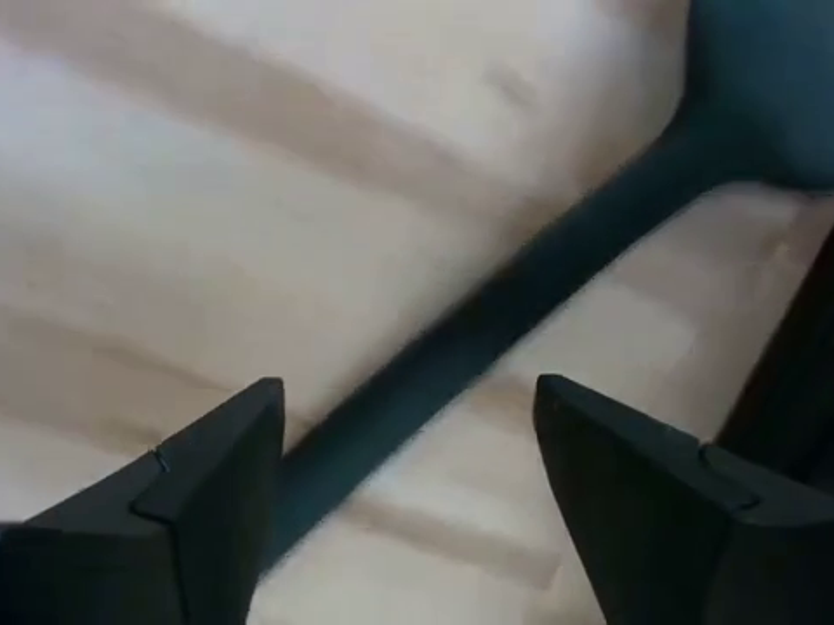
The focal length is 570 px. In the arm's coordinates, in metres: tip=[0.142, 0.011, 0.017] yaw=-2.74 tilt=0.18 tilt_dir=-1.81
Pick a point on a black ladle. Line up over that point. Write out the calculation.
Black ladle: at (805, 98)
Spot straight below the gripper: (395, 355)
Gap right in the image ≈ 0.091 m
Gap up in the image ≈ 0.061 m
Image right, in the arm's axes = (cos(yaw), sin(yaw)) = (cos(-2.74), sin(-2.74)) = (-0.920, -0.391)
Image up, in the arm's axes = (-sin(yaw), cos(yaw)) = (0.391, -0.920)
Move = gap right × image right + gap up × image up = 0.091 × (-0.920, -0.391) + 0.061 × (0.391, -0.920) = (-0.060, -0.092) m
Goal = tip + move = (0.142, 0.011) + (-0.060, -0.092) = (0.082, -0.081) m
Length of the move = √((-0.060)² + (-0.092)²) = 0.110 m
Lined up before the move (within 0.02 m)? 0.110 ≥ 0.02, so no
